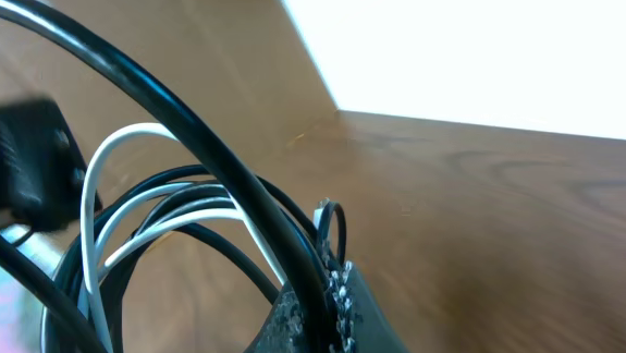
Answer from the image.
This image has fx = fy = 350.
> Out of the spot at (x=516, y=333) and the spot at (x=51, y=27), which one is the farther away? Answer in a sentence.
The spot at (x=516, y=333) is further away.
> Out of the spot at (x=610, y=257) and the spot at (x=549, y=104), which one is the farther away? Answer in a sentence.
The spot at (x=549, y=104) is further away.
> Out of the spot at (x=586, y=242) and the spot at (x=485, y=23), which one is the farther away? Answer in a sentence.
The spot at (x=485, y=23) is further away.
